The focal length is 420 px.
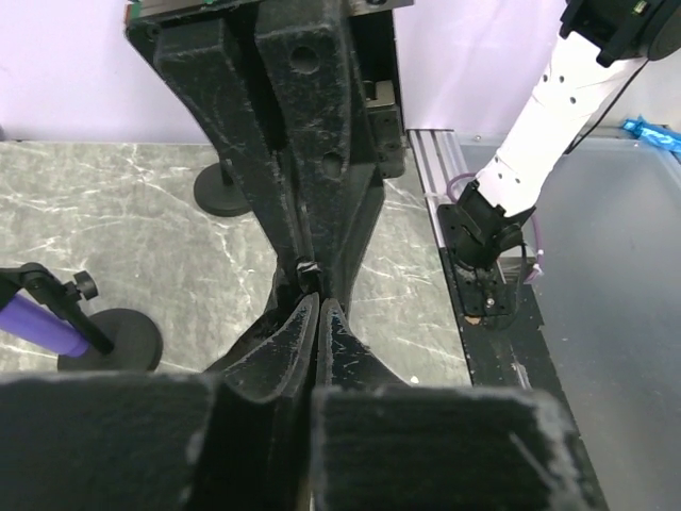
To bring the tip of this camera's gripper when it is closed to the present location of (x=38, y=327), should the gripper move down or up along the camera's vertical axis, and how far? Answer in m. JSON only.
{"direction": "down", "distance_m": 0.047}

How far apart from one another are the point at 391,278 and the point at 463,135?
368 mm

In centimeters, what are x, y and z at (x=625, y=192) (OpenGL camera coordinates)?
(52.4, 12.1, -75.4)

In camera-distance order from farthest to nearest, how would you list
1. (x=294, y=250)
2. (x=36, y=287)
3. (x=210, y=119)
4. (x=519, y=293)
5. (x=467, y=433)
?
(x=519, y=293) > (x=36, y=287) > (x=294, y=250) > (x=210, y=119) > (x=467, y=433)

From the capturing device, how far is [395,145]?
16.5cm

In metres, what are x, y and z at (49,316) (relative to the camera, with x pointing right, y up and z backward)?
(-0.276, -0.056, -0.393)

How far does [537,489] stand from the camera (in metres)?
0.03

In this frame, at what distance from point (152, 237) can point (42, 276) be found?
0.26 m

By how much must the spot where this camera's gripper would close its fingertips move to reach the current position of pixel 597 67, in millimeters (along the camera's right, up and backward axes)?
(228, 181, -205)

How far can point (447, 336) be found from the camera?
1.834 feet

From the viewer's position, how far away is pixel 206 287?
1.854ft

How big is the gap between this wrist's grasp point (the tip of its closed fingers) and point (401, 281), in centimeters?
46.3

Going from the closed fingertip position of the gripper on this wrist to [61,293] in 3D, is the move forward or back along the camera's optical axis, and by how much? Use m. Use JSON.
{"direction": "forward", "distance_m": 0.228}

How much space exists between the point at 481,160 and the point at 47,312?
69.5 cm

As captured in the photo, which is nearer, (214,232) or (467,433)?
(467,433)

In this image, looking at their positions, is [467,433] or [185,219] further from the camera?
[185,219]

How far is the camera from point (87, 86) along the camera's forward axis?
657 millimetres

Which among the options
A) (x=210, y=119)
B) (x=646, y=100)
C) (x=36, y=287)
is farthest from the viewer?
(x=646, y=100)

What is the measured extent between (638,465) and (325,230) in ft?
1.83

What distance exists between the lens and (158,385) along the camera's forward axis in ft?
0.11

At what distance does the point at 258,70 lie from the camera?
0.12m

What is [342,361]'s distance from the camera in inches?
3.49

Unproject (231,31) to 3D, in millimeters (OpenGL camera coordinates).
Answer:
(-28, 60, -109)

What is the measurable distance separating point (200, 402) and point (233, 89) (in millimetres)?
99

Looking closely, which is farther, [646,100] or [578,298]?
[646,100]

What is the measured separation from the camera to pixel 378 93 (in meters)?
0.15

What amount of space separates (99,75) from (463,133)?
2.088 ft
